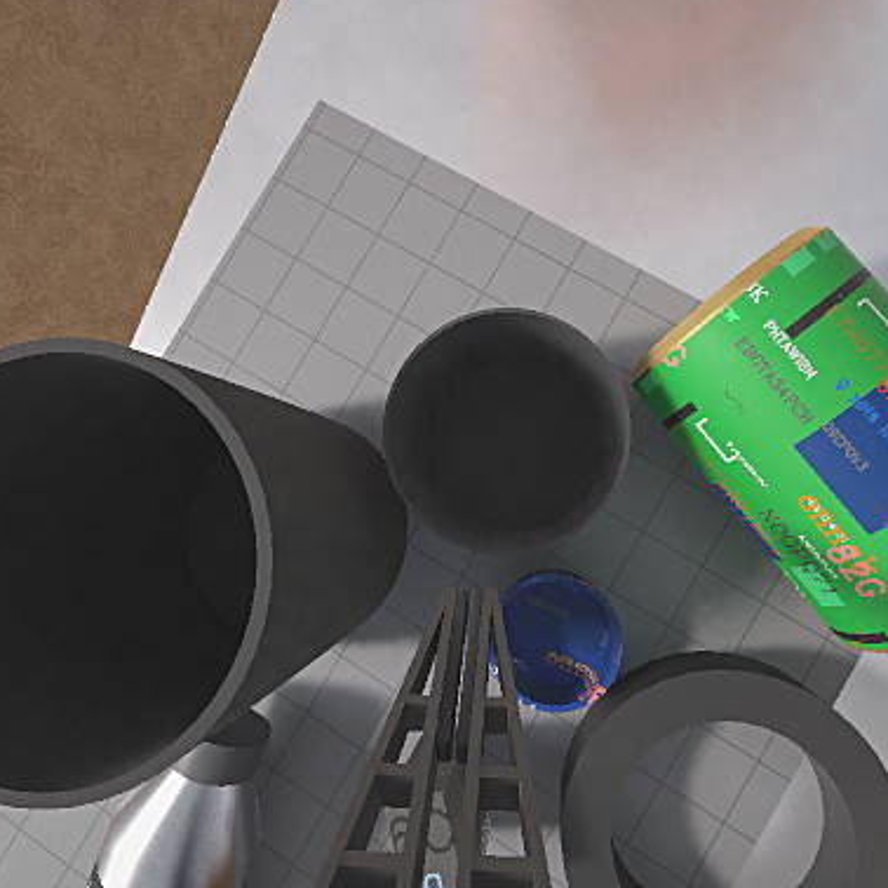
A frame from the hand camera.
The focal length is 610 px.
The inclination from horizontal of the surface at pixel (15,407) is 90 deg.
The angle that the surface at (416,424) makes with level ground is 88 deg.
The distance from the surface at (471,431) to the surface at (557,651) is 0.087 m.
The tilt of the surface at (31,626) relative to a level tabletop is 90 deg.
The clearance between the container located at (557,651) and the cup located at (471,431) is 0.012 m.
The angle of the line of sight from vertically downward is 11 deg.
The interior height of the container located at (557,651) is 0.019 m.
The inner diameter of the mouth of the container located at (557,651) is 0.041 m.
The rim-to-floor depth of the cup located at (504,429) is 0.056 m.
